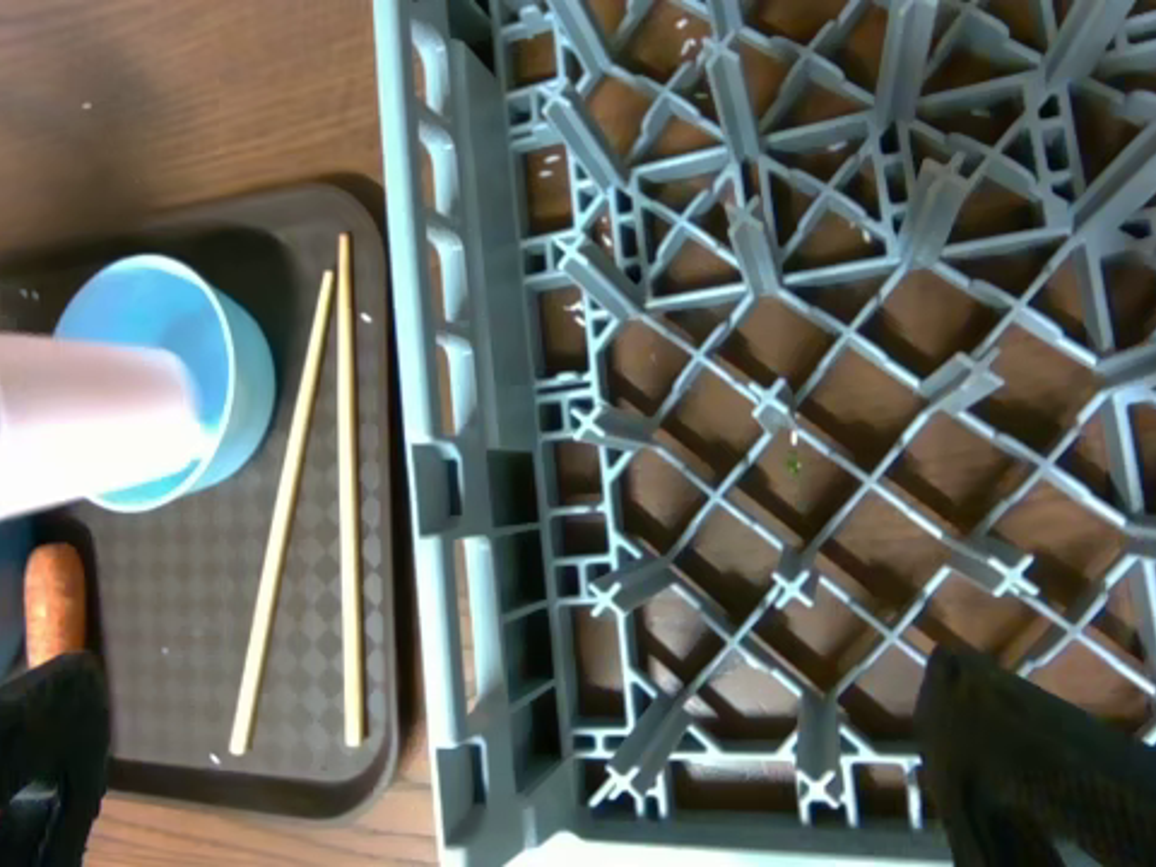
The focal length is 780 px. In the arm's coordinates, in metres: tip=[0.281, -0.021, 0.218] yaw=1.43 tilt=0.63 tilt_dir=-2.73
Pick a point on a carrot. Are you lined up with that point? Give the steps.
Carrot: pixel (54, 569)
Spot straight below the gripper: (730, 570)
Gap right in the picture ≈ -0.343 m
Gap up in the picture ≈ -0.010 m
Picture right, in the arm's axes = (cos(yaw), sin(yaw)) = (cos(1.43), sin(1.43)) = (0.140, 0.990)
Picture up, in the arm's axes = (-sin(yaw), cos(yaw)) = (-0.990, 0.140)
Move = gap right · picture right + gap up · picture up = -0.343 · (0.140, 0.990) + (-0.010) · (-0.990, 0.140) = (-0.038, -0.341) m
New position = tip + move = (0.281, -0.021) + (-0.038, -0.341) = (0.243, -0.362) m
Length of the move = √((-0.038)² + (-0.341)²) = 0.343 m
Lined up (within 0.02 m)? 0.343 ≥ 0.02, so no
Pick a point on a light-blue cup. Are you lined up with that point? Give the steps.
Light-blue cup: pixel (145, 304)
Spot straight below the gripper: (730, 570)
Gap right in the picture ≈ -0.274 m
Gap up in the picture ≈ 0.123 m
Picture right, in the arm's axes = (cos(yaw), sin(yaw)) = (cos(1.43), sin(1.43)) = (0.140, 0.990)
Picture up, in the arm's axes = (-sin(yaw), cos(yaw)) = (-0.990, 0.140)
Move = gap right · picture right + gap up · picture up = -0.274 · (0.140, 0.990) + 0.123 · (-0.990, 0.140) = (-0.160, -0.254) m
New position = tip + move = (0.281, -0.021) + (-0.160, -0.254) = (0.121, -0.275) m
Length of the move = √((-0.160)² + (-0.254)²) = 0.300 m
Lined up (within 0.02 m)? 0.300 ≥ 0.02, so no
